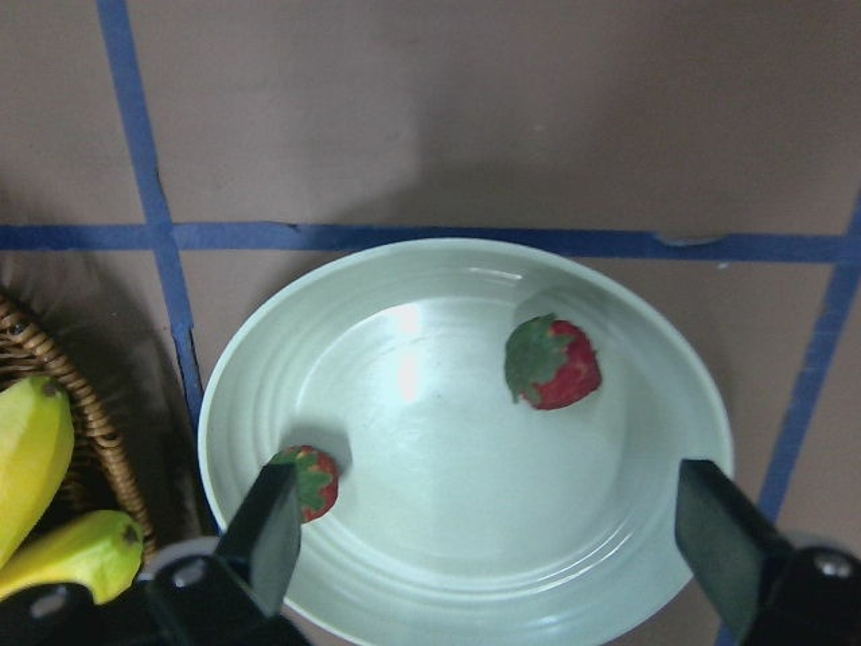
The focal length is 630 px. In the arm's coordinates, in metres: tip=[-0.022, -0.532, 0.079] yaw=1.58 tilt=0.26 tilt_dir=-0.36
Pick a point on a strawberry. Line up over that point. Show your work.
Strawberry: at (552, 364)
Going straight down, the gripper lands at: (496, 342)
Gap right in the picture ≈ 0.019 m
Gap up in the picture ≈ 0.003 m
Picture right, in the arm's axes = (cos(yaw), sin(yaw)) = (cos(1.58), sin(1.58)) = (-0.009, 1.000)
Picture up, in the arm's axes = (-sin(yaw), cos(yaw)) = (-1.000, -0.009)
Move = gap right × picture right + gap up × picture up = 0.019 × (-0.009, 1.000) + 0.003 × (-1.000, -0.009) = (-0.003, 0.019) m
Goal = tip + move = (-0.022, -0.532) + (-0.003, 0.019) = (-0.025, -0.513) m
Length of the move = √((-0.003)² + 0.019²) = 0.019 m
Lined up already (within 0.02 m)? 0.019 < 0.02, so yes
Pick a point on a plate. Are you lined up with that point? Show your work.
Plate: at (494, 521)
Going straight down, the gripper lands at: (496, 342)
Gap right in the picture ≈ 0.001 m
Gap up in the picture ≈ -0.085 m
Picture right, in the arm's axes = (cos(yaw), sin(yaw)) = (cos(1.58), sin(1.58)) = (-0.009, 1.000)
Picture up, in the arm's axes = (-sin(yaw), cos(yaw)) = (-1.000, -0.009)
Move = gap right × picture right + gap up × picture up = 0.001 × (-0.009, 1.000) + (-0.085) × (-1.000, -0.009) = (0.085, 0.002) m
Goal = tip + move = (-0.022, -0.532) + (0.085, 0.002) = (0.063, -0.530) m
Length of the move = √(0.085² + 0.002²) = 0.085 m
Lined up (within 0.02 m)? 0.085 ≥ 0.02, so no
